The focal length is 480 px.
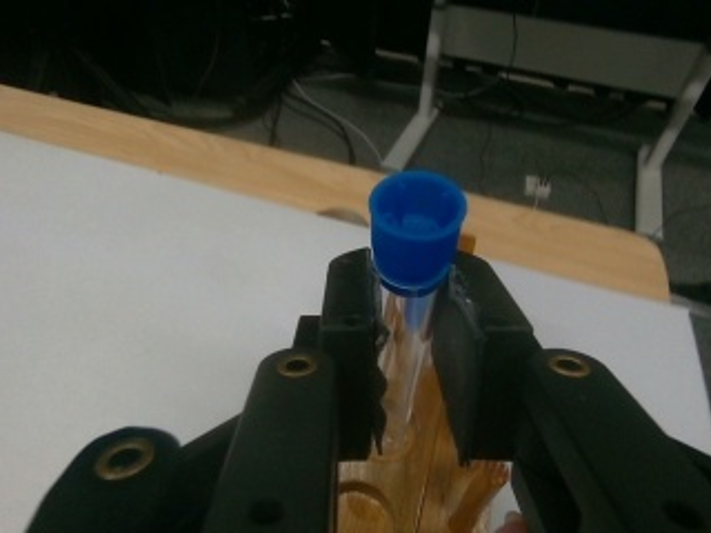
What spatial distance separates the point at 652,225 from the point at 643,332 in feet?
3.98

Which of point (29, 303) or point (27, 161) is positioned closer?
point (29, 303)

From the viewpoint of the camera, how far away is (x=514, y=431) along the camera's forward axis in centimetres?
7.7

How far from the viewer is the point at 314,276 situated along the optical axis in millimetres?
321

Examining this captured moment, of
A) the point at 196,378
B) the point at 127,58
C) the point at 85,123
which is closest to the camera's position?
the point at 196,378

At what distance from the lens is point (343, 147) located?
160.1cm

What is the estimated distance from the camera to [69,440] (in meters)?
0.24

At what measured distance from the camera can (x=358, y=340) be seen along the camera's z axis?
7.5 cm

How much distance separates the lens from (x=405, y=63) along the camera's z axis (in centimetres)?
202.2

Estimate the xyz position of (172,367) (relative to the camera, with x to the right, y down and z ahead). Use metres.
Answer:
(-0.102, 0.056, 0.269)

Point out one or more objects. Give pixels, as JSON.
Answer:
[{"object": "blue-capped tube", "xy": [418, 234]}, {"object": "wooden rack", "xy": [421, 489]}]

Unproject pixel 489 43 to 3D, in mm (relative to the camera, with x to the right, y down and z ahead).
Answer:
(417, -694, 1491)

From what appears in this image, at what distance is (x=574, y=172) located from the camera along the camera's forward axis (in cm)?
153.8

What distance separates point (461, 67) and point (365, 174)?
1767 millimetres

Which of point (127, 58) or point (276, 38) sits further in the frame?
point (276, 38)

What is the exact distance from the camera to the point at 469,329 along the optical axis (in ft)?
0.25

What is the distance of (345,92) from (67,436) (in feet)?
5.90

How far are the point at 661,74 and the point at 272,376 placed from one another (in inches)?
66.47
